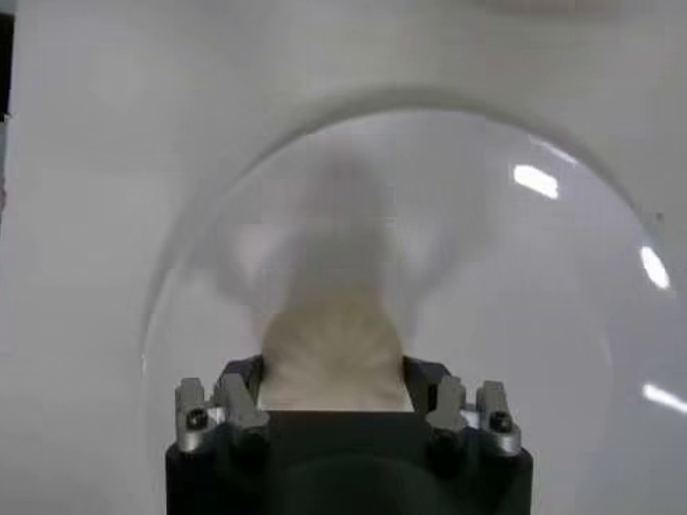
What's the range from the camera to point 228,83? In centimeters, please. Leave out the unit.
27.3
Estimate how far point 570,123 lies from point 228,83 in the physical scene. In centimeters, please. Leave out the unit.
21.4
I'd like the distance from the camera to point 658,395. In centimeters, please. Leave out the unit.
30.1
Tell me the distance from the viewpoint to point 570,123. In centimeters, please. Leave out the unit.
30.3
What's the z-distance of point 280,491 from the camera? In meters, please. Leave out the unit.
0.126
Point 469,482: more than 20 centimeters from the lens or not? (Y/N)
N
